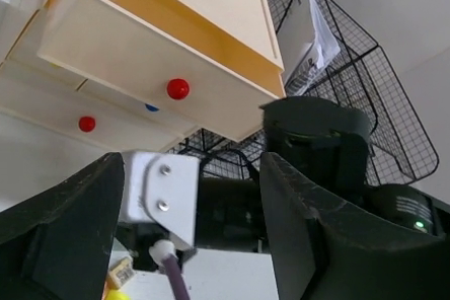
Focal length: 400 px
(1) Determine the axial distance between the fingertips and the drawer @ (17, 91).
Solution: 19.9cm
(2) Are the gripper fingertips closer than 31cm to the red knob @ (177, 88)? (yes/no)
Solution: yes
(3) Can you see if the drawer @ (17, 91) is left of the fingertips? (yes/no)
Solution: yes
